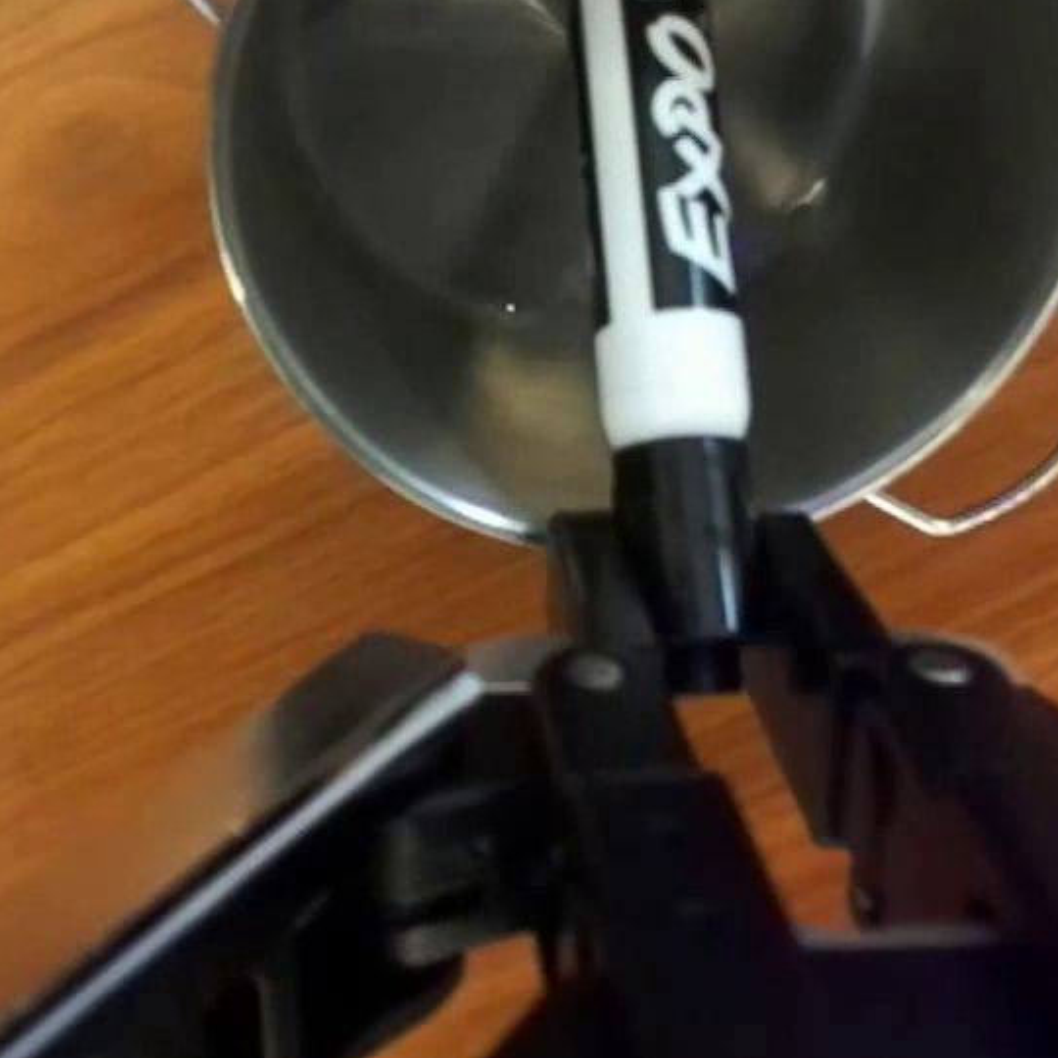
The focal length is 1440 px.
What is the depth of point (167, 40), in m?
0.204
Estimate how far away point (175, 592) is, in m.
0.237
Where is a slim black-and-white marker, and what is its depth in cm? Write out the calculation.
Pixel: (700, 412)
Endpoints: (590, 198), (725, 186)
Size in the image = sqrt((725 - 590)^2 + (198 - 186)^2) = 136 px
Physical size ≈ 1.4 cm
Distance from the camera = focal length * physical size / size in the image = 1440 * 1.4 / 136 = 14.8 cm
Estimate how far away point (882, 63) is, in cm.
19.2
